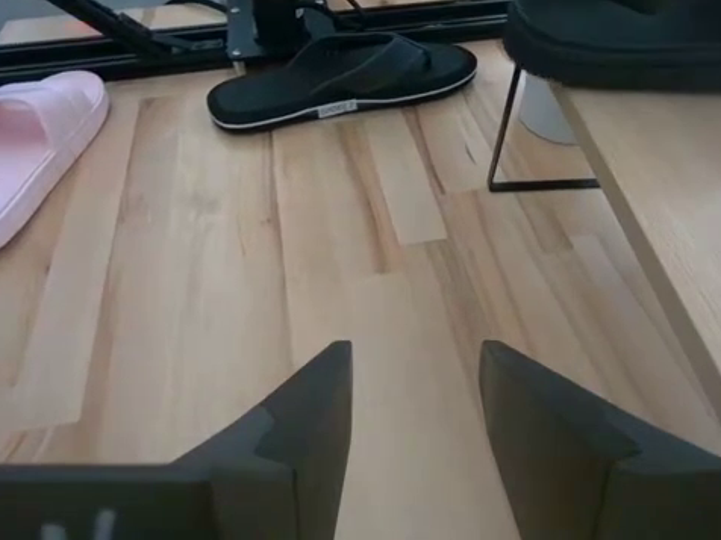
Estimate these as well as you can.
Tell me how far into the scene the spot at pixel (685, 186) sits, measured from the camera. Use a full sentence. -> Relative to the camera, the spot at pixel (685, 186) sits at a depth of 8.8 inches.
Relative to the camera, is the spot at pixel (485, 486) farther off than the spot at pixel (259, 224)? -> No.
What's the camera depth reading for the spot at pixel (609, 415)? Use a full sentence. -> The distance from the camera to the spot at pixel (609, 415) is 2.8 inches.
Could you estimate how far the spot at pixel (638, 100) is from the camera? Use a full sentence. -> Along the camera's viewing axis, the spot at pixel (638, 100) is 10.4 inches out.
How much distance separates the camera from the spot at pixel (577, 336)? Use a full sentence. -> In camera coordinates, the spot at pixel (577, 336) has a depth of 13.4 inches.
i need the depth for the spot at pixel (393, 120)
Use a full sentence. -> Seen from the camera, the spot at pixel (393, 120) lies at a depth of 19.8 inches.
